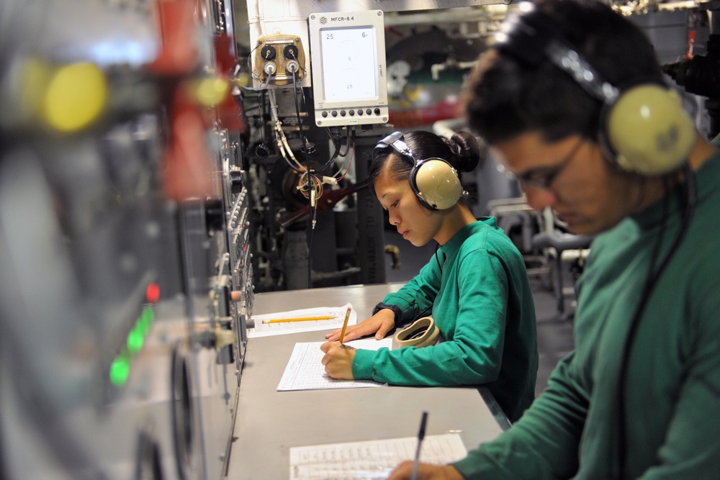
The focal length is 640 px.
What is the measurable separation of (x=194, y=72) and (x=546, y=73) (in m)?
0.46

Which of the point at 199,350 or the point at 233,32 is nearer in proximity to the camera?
the point at 199,350

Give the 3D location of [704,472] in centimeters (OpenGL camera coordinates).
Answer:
(35, -24, -66)

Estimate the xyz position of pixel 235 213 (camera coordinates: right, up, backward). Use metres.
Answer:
(-0.31, 0.07, -1.57)

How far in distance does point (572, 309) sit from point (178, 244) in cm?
406

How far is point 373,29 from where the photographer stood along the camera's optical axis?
2359 millimetres

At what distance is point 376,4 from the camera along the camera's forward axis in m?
2.42

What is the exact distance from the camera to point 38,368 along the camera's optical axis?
0.37m

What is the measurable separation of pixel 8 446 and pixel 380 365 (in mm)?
1072

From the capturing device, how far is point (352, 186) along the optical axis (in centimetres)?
287

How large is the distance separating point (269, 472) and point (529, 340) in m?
0.71

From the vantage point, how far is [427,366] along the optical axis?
4.43 feet

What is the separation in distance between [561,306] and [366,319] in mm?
2781

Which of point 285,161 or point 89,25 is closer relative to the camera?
point 89,25

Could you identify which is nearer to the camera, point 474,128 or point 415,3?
point 474,128

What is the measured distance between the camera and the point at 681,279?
0.70 m

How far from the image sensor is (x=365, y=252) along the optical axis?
324 centimetres

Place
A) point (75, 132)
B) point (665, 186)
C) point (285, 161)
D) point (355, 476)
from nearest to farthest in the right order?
point (75, 132) → point (665, 186) → point (355, 476) → point (285, 161)

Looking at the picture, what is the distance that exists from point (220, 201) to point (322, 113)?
1.30 m

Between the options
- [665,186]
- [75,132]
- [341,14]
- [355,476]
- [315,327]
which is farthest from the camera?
[341,14]

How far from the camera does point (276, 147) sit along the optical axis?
2.57 metres

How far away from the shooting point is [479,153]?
66.6 inches

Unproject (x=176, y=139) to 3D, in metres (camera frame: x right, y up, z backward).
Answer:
(-0.20, 0.11, -0.72)
